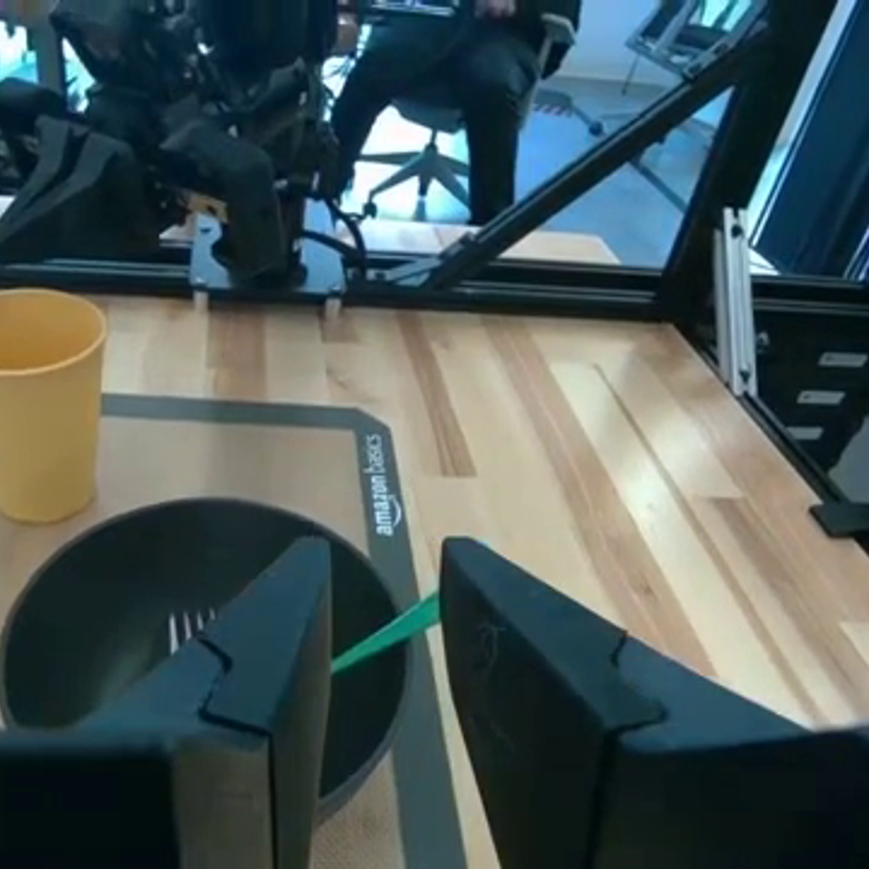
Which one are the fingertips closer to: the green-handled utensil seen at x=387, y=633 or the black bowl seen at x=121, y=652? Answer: green-handled utensil
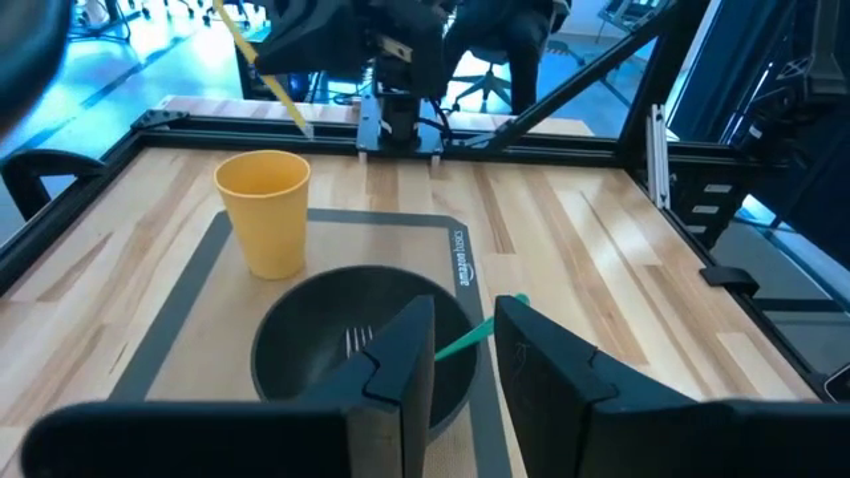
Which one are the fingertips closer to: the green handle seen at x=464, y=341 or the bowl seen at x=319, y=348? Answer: green handle
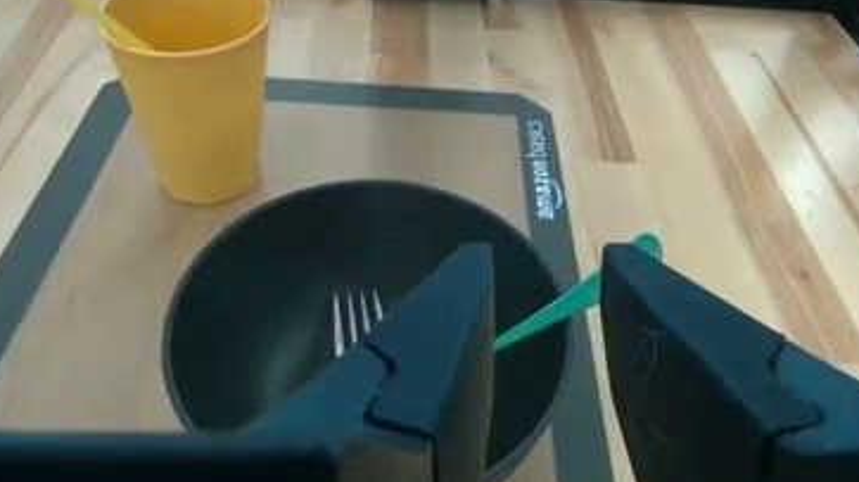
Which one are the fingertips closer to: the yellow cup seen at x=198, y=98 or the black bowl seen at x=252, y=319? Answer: black bowl
